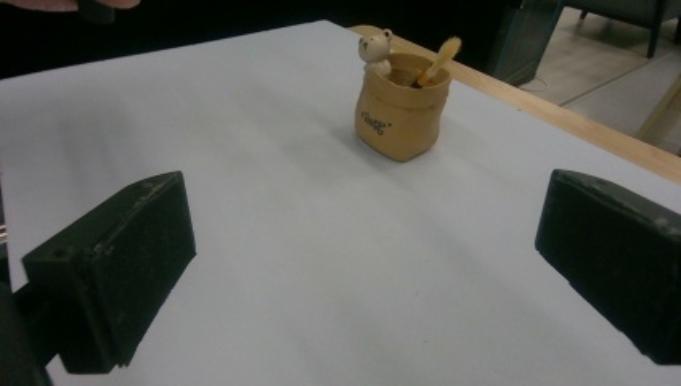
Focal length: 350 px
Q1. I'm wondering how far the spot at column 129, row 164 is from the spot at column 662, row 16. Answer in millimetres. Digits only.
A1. 3571

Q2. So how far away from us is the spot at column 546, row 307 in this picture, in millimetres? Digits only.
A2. 226

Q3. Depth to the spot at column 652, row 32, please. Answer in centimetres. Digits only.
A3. 257.7

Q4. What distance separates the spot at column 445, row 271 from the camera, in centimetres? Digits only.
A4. 24.5

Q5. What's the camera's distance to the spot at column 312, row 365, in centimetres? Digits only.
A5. 19.5

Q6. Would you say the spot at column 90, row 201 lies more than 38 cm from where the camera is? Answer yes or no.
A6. No

